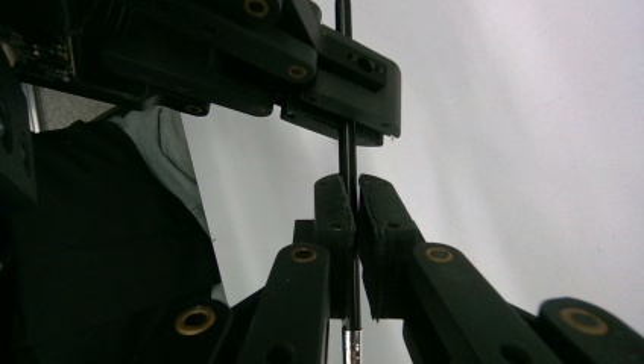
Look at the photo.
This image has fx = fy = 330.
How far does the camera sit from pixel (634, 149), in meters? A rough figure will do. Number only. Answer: 0.16
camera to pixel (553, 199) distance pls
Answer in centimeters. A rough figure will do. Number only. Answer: 16
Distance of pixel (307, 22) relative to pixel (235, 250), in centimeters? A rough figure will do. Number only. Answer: 15
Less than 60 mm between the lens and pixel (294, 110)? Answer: Nope
